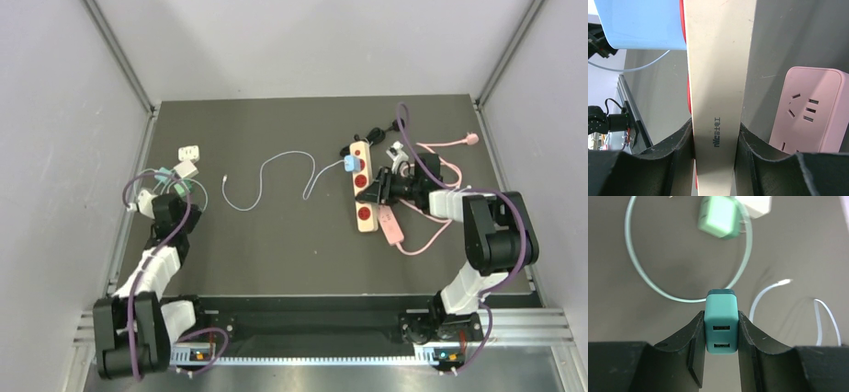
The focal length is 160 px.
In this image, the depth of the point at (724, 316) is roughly 0.115 metres.
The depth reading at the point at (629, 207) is 0.146 metres.
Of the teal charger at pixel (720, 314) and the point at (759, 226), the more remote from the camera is the point at (759, 226).
